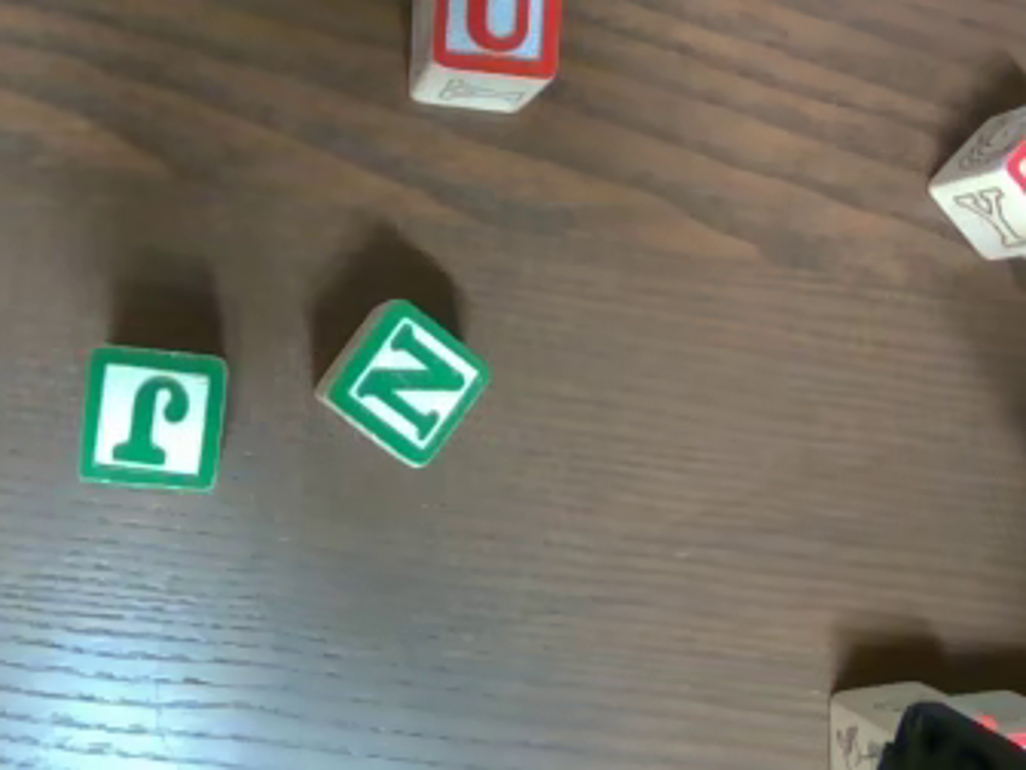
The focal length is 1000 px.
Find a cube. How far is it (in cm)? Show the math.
Position in the image: (157, 392)
Opposite edges: (147, 488), (161, 351)
Size in the image = √((161 − 147)² + (488 − 351)²) = 138 px
Actual size ≈ 3.1 cm
Distance = focal length × actual size / size in the image = 1000 × 3.1 / 138 = 22.5 cm
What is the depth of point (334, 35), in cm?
25.4
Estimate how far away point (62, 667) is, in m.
0.249
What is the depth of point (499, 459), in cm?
26.5
